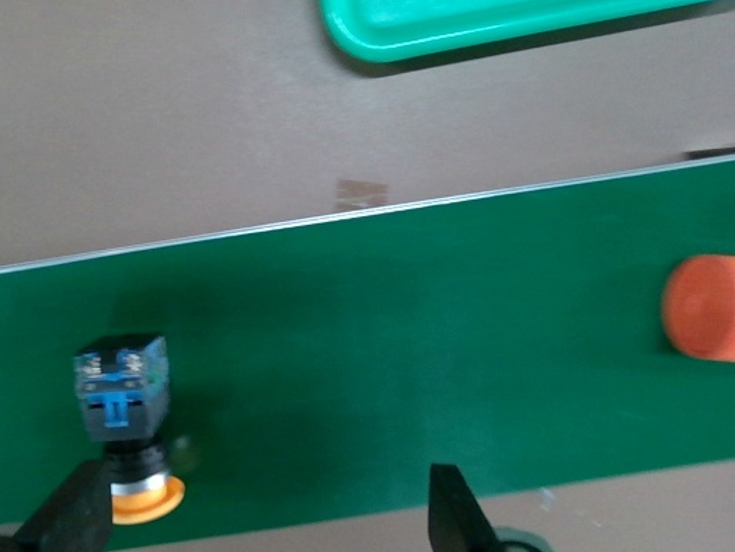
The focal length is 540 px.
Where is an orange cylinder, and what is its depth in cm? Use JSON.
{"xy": [710, 291], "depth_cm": 23.9}
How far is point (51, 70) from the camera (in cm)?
29.6
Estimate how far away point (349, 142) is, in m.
0.306
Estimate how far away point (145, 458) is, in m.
0.215
